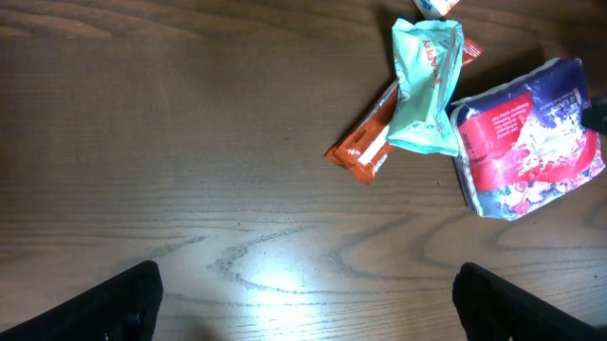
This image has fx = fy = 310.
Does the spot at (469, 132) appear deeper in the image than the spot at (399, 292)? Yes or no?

No.

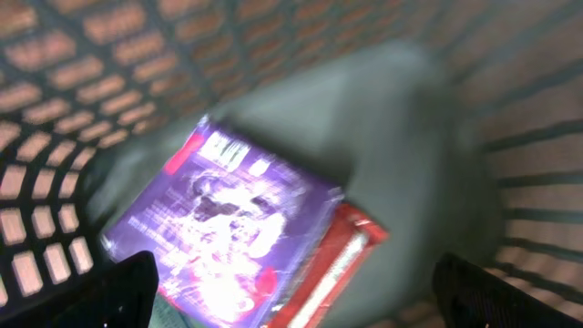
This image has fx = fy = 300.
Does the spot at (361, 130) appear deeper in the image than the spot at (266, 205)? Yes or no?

Yes.

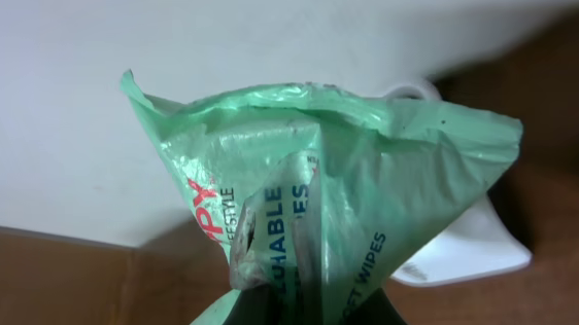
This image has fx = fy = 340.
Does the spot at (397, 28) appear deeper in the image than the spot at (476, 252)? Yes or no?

Yes.

